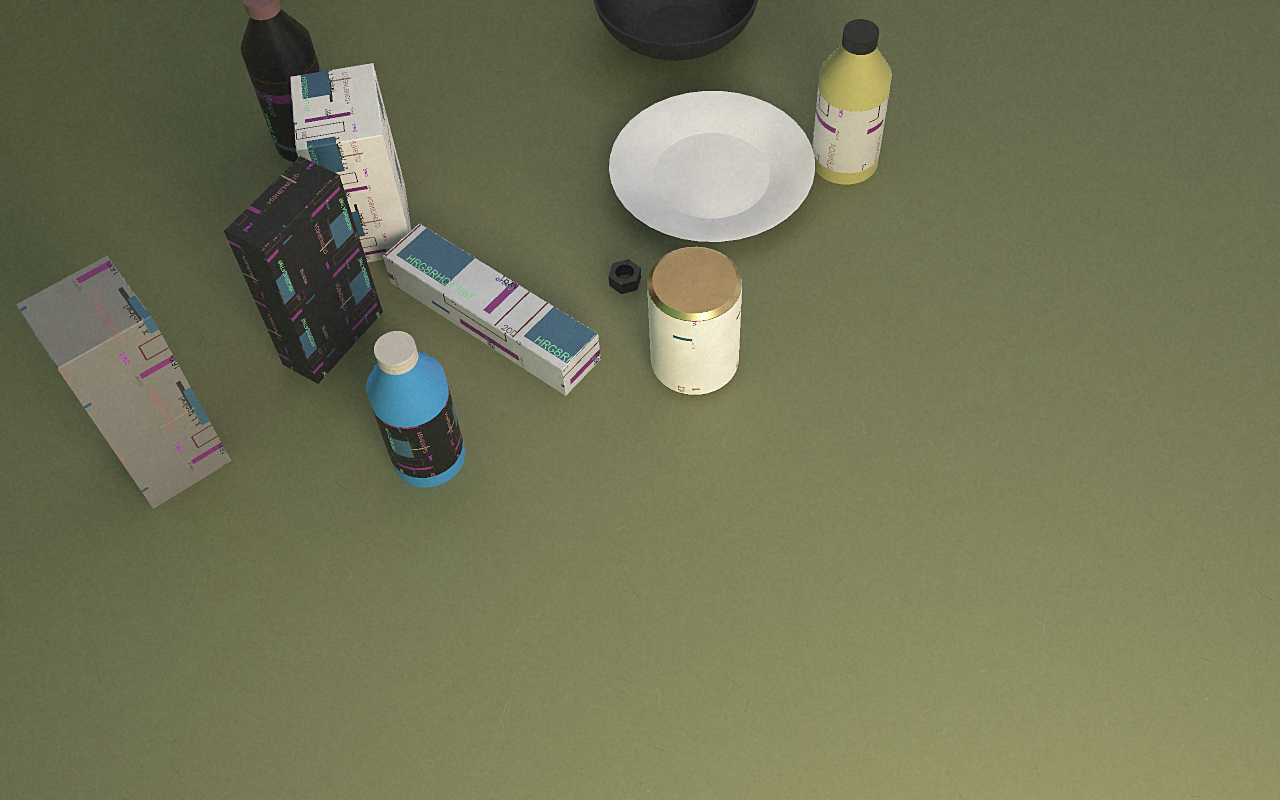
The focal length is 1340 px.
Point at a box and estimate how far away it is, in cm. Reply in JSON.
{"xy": [493, 308], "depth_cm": 112.8}
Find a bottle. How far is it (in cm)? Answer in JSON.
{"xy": [273, 65], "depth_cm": 118.3}
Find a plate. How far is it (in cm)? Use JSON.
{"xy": [712, 166], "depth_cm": 125.6}
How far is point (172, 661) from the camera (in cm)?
100.2
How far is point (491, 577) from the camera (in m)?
1.031
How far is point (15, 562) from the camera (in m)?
1.053
